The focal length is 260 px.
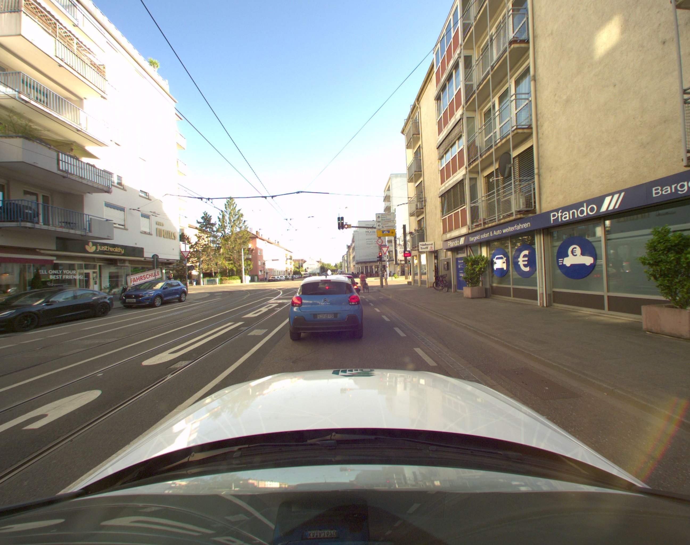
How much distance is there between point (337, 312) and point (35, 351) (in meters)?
6.82

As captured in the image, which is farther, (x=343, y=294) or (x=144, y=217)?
(x=144, y=217)

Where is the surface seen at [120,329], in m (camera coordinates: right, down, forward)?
(-7.24, 1.83, 8.16)

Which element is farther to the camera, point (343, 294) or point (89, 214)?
point (89, 214)

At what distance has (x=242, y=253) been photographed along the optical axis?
60013 mm

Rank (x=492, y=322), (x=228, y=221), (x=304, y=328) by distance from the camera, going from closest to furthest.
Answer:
(x=304, y=328), (x=492, y=322), (x=228, y=221)

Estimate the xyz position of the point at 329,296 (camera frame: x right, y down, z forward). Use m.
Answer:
(-0.44, 0.56, 5.77)

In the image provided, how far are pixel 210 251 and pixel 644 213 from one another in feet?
218

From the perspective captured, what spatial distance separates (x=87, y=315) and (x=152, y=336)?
771 cm

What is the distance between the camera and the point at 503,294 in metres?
10.4

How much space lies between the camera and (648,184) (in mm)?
5006

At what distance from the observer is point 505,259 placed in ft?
33.7

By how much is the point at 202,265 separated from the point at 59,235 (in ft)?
196

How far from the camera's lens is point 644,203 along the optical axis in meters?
5.10

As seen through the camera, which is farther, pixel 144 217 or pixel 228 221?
pixel 228 221

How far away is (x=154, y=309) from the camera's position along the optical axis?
47.5ft

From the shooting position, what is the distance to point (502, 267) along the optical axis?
10478 mm

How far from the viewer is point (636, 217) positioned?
23.5 feet

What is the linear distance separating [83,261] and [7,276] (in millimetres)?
3596

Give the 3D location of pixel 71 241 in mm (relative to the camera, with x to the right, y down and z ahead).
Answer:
(-15636, -1639, 14510)

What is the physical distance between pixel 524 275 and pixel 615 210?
3913 mm

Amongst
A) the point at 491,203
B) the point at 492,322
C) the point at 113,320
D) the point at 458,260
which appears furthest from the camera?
the point at 458,260

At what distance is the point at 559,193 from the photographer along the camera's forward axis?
24.9 feet
